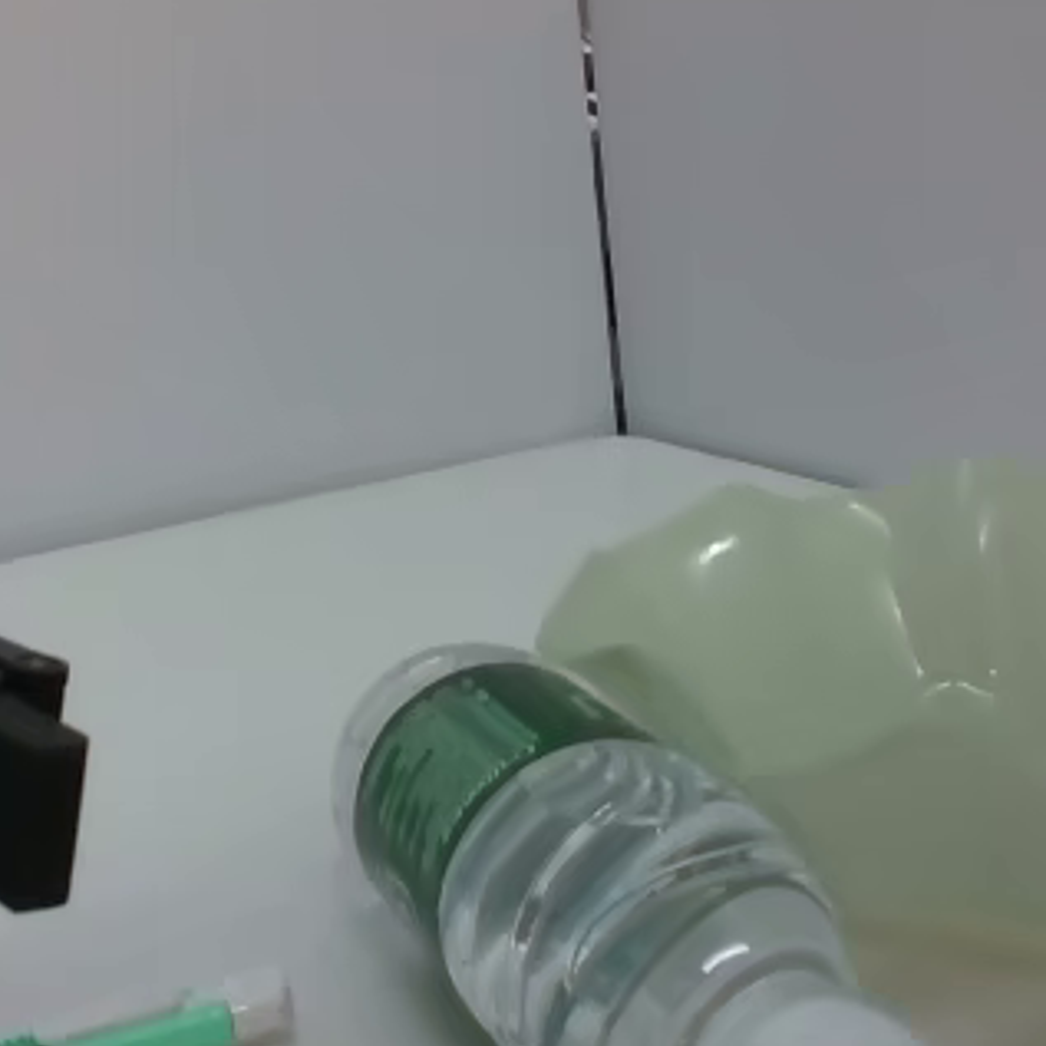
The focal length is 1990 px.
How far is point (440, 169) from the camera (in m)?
0.84
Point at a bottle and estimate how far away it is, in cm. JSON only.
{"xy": [638, 932], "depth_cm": 31.3}
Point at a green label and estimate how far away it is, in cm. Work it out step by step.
Pixel: (453, 747)
Edge pixels: (366, 867), (570, 679)
Size in pixels = sqrt((570 - 366)**2 + (867 - 679)**2) = 277 px
Physical size ~ 5.3 cm
Distance = focal length * physical size / size in pixels = 1990 * 5.3 / 277 = 38.1 cm
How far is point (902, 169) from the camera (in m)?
0.70
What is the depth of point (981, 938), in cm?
39.7
